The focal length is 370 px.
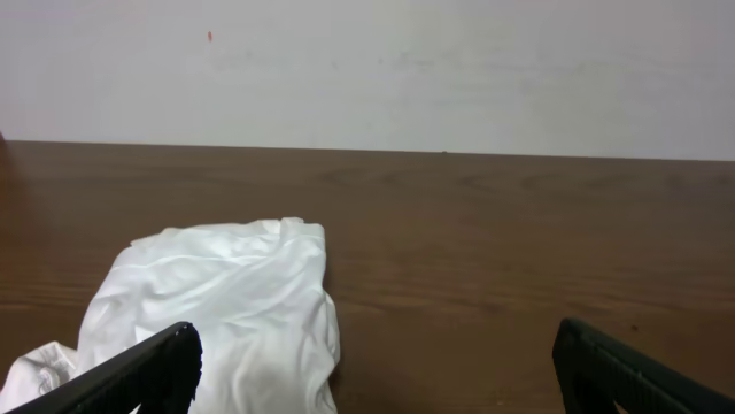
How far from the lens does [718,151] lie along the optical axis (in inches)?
25.26

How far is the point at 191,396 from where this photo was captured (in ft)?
0.303

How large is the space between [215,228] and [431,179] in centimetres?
30.6

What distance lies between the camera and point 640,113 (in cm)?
60.2

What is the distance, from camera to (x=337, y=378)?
0.265 meters

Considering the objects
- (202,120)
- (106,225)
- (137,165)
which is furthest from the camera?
(202,120)

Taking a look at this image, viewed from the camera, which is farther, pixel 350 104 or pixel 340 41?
pixel 350 104

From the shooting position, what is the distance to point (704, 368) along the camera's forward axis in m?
0.286

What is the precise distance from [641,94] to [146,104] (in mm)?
778

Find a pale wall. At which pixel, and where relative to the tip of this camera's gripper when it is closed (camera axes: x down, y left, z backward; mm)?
(368,69), offset (-239, 2, -462)

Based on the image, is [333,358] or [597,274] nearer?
[333,358]

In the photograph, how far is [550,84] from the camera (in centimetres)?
57.6

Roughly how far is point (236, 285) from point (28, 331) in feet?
0.571

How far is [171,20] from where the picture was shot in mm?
517

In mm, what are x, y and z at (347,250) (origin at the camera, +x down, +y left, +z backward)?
(45, 24, -393)

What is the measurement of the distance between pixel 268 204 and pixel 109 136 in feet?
1.122

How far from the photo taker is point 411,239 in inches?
16.26

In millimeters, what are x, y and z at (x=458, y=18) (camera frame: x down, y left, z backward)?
(-267, -125, -526)
